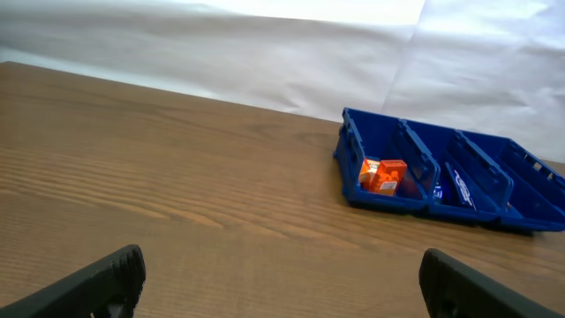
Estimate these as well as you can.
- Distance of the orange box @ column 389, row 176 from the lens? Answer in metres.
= 0.380
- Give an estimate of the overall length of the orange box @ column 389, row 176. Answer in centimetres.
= 5.0
